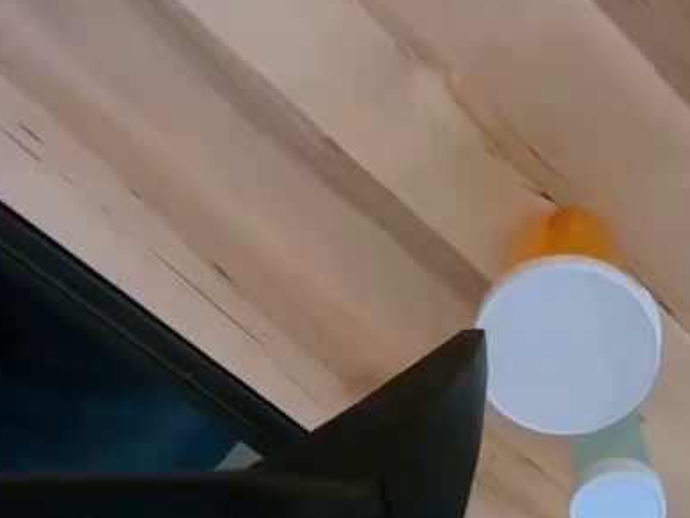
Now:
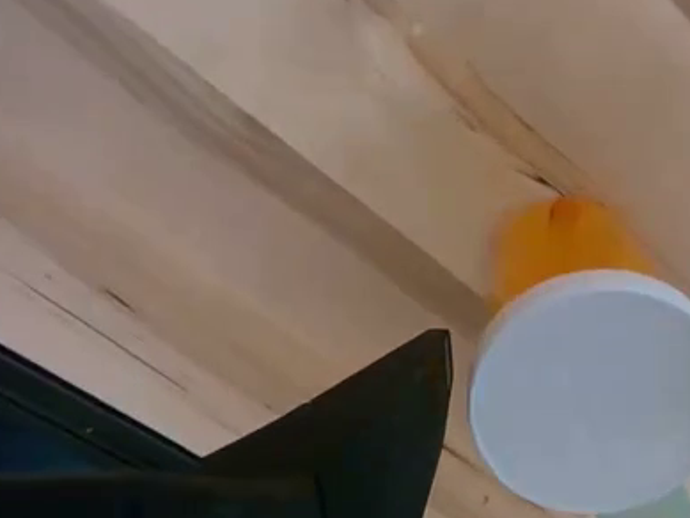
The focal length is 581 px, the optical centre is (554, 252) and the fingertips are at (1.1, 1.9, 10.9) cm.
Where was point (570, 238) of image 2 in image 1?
[563, 240]
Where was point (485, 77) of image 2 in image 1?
[506, 116]
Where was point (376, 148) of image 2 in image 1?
[420, 165]
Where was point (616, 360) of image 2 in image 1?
[574, 314]
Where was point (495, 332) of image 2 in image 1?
[490, 297]
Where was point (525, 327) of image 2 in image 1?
[512, 295]
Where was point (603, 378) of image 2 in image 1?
[565, 327]
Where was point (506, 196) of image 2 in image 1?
[515, 205]
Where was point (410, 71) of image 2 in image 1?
[448, 109]
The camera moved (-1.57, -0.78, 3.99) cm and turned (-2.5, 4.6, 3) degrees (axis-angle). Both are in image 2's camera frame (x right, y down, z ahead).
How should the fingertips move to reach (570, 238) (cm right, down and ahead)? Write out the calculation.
Same point in image 1: (563, 240)
Lens distortion: small
Corrected for the turn = (563, 240) rotated by (2.5, -4.6, -3) degrees = (515, 215)
Parallax in x = 515 - 570 = -55 px
Pixels from centre = 515 - 554 = -39 px
Depth = (focal length × move right - pixels from centre × move ahead) / parallax = (581 × (-1.57) - (-39) × 3.99) / (-55) = (-912.17 - (-155.61)) / (-55) = -756.56 / (-55) = 13.8 cm
Right of the camera = (x - centre x) × depth / focal length = (570 - 554) × 13.8 / 581 = 0.4 cm
Down from the camera = (y - centre y) × depth / focal length = (238 - 252) × 13.8 / 581 = -0.3 cm
Offset = (right, down, depth) - fingertips = (0.4, -0.3, 13.8) - (1.1, 1.9, 10.9) = (-0.7, -2.2, 2.9) cm
Is that point where the fingertips would close? no
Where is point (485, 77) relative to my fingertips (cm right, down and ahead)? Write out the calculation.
Same point in image 1: (506, 116)
Lens distortion: small
Corrected for the turn = (506, 116) rotated by (2.5, -4.6, -3) degrees = (450, 91)
Parallax in x = 450 - 485 = -35 px
Pixels from centre = 450 - 554 = -104 px
Depth = (focal length × move right - pixels from centre × move ahead) / parallax = (581 × (-1.57) - (-104) × 3.99) / (-35) = (-912.17 - (-414.96)) / (-35) = -497.21 / (-35) = 14.2 cm
Right of the camera = (x - centre x) × depth / focal length = (485 - 554) × 14.2 / 581 = -1.7 cm
Down from the camera = (y - centre y) × depth / focal length = (77 - 252) × 14.2 / 581 = -4.3 cm
Offset = (right, down, depth) - fingertips = (-1.7, -4.3, 14.2) - (1.1, 1.9, 10.9) = (-2.8, -6.2, 3.3) cm
Is that point where the fingertips would close? no
